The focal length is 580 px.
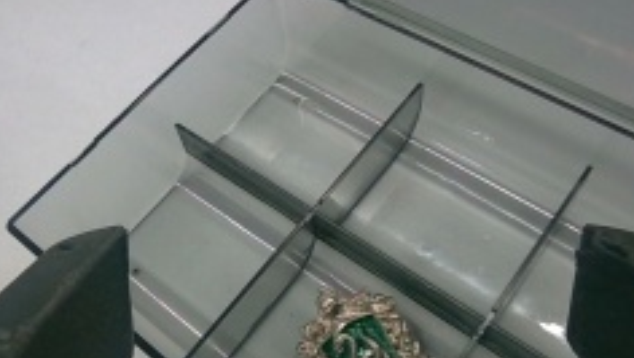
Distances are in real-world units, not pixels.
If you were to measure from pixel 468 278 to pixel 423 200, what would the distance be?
0.031 m

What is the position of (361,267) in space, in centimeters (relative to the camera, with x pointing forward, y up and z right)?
(18.3, -2.8, 1.4)

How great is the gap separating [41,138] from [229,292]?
10.9cm

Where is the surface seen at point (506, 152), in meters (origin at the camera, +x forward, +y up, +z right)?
(0.207, 0.009, 0.066)

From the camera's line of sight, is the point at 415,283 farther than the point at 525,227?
No

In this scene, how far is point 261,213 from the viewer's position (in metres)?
0.204

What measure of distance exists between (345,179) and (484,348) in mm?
64

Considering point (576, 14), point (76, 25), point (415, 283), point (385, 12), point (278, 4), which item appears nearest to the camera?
point (415, 283)

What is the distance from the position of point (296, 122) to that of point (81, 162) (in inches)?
3.28

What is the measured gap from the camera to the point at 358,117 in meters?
0.222

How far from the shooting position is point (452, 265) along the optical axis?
0.610 ft

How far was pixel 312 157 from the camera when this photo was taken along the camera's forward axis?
21.4 cm

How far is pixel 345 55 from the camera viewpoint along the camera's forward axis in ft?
0.778

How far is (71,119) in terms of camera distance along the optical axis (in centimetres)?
23.9

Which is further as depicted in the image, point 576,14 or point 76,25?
point 76,25

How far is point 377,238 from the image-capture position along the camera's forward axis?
193 millimetres

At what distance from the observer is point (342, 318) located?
0.165 metres

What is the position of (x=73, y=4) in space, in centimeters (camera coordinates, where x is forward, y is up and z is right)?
(27.6, 8.2, -11.4)

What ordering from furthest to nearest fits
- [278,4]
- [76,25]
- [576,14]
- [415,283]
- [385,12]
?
[76,25] > [576,14] > [278,4] > [385,12] > [415,283]

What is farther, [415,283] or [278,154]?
[278,154]

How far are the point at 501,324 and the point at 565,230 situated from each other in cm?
3.9

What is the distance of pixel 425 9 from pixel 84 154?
15.1 cm

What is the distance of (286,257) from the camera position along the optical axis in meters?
0.173
